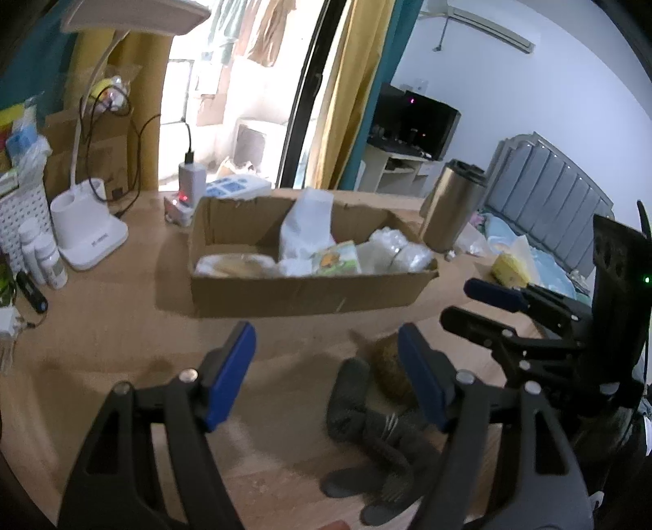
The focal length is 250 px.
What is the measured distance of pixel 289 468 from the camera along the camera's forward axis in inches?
5.29

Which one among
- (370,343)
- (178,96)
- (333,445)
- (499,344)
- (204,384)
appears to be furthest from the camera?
(178,96)

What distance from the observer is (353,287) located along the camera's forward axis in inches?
9.05

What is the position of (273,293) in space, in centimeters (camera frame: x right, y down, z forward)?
(-4.3, 2.6, 20.8)

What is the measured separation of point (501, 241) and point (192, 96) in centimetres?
267.1

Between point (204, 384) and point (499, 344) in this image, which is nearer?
point (204, 384)

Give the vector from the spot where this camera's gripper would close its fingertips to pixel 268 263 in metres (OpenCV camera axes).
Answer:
(-0.047, -0.034, 0.078)

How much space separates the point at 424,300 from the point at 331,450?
0.23 meters

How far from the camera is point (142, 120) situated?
324 mm

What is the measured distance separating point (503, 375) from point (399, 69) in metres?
2.26

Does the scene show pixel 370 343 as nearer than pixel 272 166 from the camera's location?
Yes

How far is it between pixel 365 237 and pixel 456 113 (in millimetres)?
1691

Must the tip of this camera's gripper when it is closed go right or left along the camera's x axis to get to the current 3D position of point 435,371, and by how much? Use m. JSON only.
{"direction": "right", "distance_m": 0.039}

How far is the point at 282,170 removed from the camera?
49.24 inches

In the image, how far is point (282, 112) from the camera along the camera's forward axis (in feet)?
7.44

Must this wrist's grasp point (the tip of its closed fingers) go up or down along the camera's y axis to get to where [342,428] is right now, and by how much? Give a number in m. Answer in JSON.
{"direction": "down", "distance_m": 0.093}

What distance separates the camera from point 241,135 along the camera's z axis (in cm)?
216.9

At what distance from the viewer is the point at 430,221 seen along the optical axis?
0.42 meters

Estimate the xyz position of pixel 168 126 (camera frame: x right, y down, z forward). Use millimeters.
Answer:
(-1365, -1193, 1626)

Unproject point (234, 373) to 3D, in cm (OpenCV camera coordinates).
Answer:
(-3.5, 4.3, 8.6)

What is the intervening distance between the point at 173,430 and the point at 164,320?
18.6 centimetres

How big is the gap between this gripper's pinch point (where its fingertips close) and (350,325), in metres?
0.13

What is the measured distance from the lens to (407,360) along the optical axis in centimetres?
9.8

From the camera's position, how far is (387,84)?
1.27 meters

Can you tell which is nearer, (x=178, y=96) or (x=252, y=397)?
(x=252, y=397)

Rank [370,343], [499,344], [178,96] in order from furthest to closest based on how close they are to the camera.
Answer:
1. [178,96]
2. [370,343]
3. [499,344]
